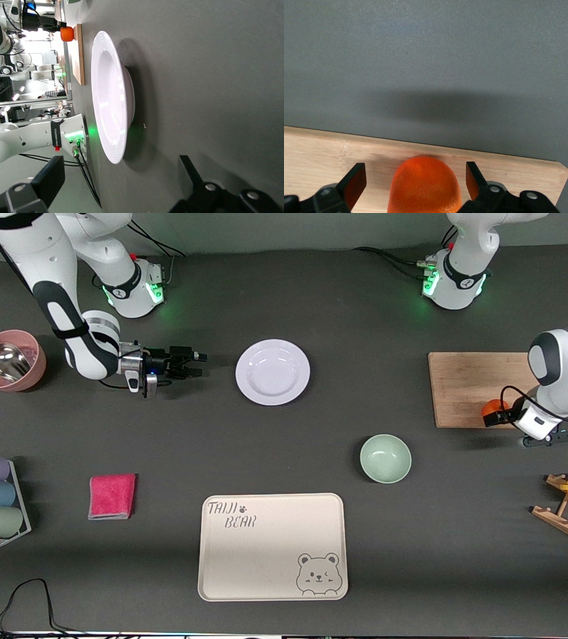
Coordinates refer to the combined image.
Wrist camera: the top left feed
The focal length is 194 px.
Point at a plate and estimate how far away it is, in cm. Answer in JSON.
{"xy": [111, 98], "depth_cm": 36.0}
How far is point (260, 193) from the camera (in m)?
0.095
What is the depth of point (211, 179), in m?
0.154
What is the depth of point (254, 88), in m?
0.116
